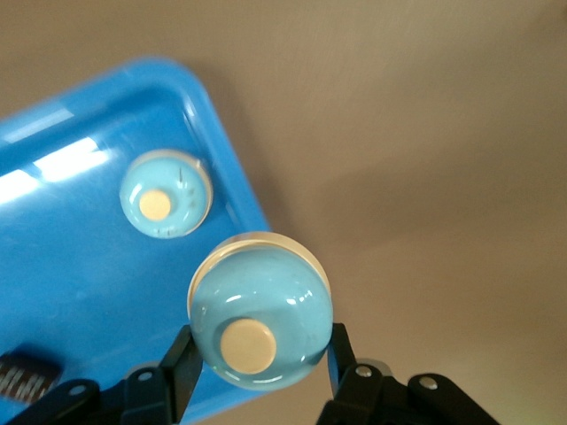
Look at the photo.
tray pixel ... (81, 301)
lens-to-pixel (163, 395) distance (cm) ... 9.9
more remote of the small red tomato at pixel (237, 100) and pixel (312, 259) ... Not in frame.
